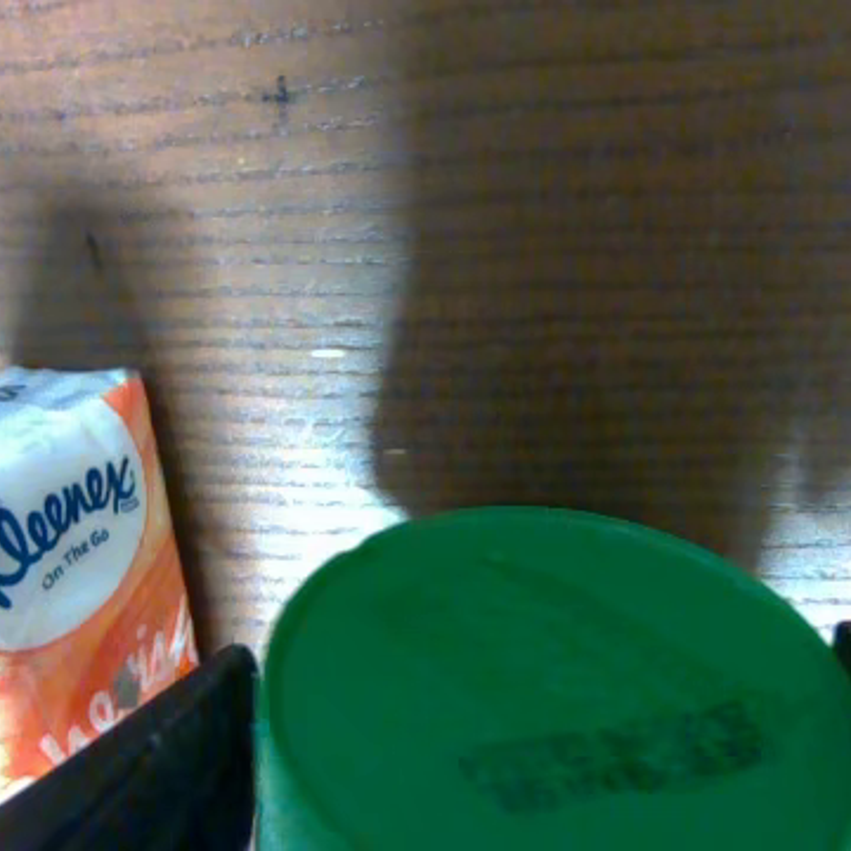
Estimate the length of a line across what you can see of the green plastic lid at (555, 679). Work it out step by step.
Actual span ≈ 6.0 cm
Opposite edges: (265, 679), (845, 679)
Span in pixels = 845 - 265 = 580 px
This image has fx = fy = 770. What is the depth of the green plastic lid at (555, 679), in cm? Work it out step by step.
Distance = focal length · actual span / span in pixels = 770 · 6.0 / 580 = 8.0 cm
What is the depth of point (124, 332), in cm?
11.7
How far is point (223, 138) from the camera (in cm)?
10.4
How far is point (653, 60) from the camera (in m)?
0.09
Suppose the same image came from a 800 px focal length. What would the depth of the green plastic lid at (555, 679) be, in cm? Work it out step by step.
Distance = focal length · actual span / span in pixels = 800 · 6.0 / 580 = 8.3 cm
